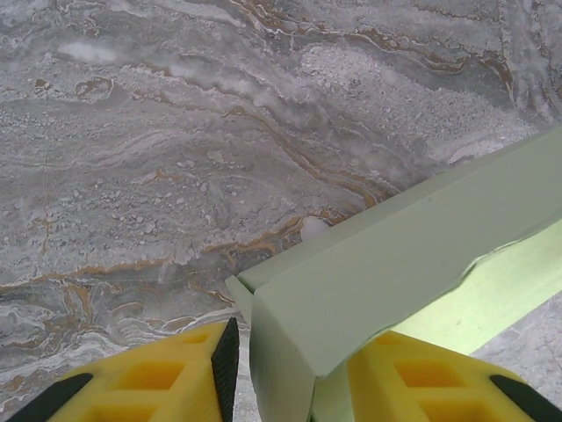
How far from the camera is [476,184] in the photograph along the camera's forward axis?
9.8 cm

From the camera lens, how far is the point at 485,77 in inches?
10.29

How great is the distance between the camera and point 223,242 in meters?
0.201

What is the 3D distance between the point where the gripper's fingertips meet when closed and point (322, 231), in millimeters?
124

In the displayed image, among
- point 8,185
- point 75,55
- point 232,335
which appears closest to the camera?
point 232,335

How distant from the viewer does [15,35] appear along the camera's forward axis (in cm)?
20.8

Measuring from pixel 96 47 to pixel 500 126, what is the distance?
0.932ft

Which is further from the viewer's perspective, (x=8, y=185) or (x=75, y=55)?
(x=75, y=55)

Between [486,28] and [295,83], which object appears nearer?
[295,83]

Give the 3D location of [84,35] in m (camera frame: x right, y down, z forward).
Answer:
(-0.127, -0.111, 0.215)

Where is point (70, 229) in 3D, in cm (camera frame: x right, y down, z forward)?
(-11.9, 1.0, 18.9)

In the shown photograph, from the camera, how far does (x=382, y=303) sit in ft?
0.246

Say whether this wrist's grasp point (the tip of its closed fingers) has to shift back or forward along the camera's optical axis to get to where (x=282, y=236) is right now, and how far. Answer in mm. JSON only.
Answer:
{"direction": "forward", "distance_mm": 115}

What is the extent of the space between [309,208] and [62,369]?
0.518 ft

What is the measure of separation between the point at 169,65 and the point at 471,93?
0.714 ft

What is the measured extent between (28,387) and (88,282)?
0.055 meters

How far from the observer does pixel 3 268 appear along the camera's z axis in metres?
0.179

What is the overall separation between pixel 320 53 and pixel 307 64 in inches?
0.54

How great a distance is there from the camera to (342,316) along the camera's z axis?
7.4cm

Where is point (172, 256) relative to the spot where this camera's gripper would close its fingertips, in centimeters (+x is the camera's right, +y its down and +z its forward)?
(-6.5, -1.0, 10.2)

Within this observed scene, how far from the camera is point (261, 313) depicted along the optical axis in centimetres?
8.5

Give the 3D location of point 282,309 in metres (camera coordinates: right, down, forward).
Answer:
(-0.001, 0.022, 0.078)

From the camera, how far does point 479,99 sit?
0.256 meters

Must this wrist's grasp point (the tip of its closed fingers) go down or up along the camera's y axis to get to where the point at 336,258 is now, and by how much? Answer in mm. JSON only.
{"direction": "up", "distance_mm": 23}

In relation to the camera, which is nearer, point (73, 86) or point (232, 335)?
point (232, 335)

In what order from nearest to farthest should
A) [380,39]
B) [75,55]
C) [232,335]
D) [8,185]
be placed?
1. [232,335]
2. [8,185]
3. [75,55]
4. [380,39]
